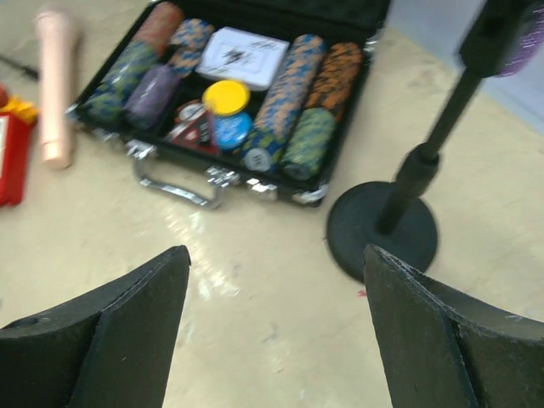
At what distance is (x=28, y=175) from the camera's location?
1.388 feet

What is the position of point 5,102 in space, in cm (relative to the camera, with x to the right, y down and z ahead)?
(-29.1, -11.1, 40.5)

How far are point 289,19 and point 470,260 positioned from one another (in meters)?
0.340

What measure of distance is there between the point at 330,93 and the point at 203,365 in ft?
0.962

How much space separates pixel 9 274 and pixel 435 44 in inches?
21.99

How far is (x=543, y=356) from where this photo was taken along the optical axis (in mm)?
50

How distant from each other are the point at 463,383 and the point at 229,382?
0.288 meters

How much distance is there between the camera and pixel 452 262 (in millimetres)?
353

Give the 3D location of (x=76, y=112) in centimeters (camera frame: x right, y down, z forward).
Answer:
(-21.6, -10.1, 41.1)

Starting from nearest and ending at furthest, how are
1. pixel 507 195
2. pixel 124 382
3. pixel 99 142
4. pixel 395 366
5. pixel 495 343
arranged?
pixel 495 343 < pixel 124 382 < pixel 395 366 < pixel 507 195 < pixel 99 142

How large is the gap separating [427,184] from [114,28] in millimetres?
480

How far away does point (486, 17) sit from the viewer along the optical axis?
138 millimetres

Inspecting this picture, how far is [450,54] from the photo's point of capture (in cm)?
46.1

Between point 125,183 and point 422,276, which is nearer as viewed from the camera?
point 422,276

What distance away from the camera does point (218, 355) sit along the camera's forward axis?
1.086 ft

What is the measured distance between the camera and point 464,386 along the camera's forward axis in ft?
0.230

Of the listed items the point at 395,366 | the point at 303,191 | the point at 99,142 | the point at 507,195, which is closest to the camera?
the point at 395,366

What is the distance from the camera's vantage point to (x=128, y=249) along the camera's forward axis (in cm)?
37.8

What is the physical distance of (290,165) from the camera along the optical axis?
14.37 inches

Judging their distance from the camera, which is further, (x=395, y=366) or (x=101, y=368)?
(x=395, y=366)

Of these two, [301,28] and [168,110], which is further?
[301,28]

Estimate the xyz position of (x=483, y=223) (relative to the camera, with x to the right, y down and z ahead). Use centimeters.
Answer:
(21.4, 1.9, 36.7)

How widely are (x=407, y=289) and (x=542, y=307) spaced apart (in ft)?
1.042
